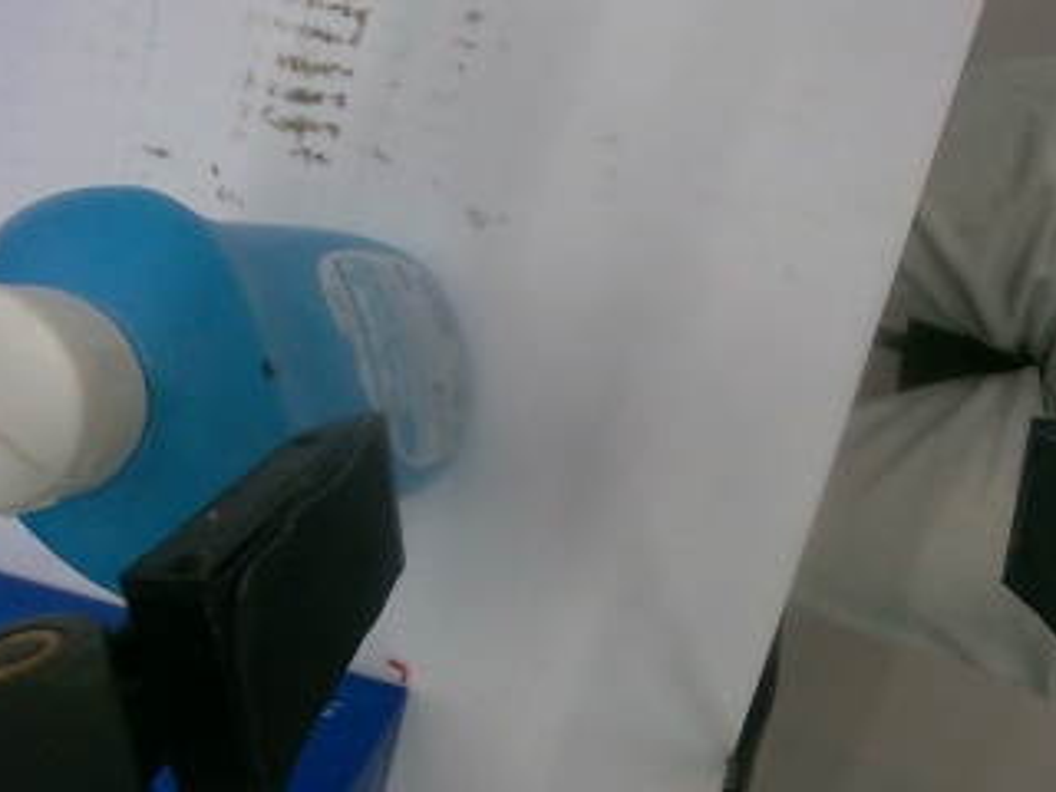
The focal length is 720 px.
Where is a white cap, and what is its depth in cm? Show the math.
Location: (21, 397)
Endpoints: (39, 288), (39, 506)
Apparent size = 506 - 288 = 218 px
Actual size ≈ 3.1 cm
Depth = focal length * actual size / apparent size = 720 * 3.1 / 218 = 10.2 cm
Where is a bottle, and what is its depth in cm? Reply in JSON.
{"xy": [262, 331], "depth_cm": 13.3}
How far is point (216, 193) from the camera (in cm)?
27.5
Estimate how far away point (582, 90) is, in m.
0.27
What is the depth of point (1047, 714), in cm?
96.3
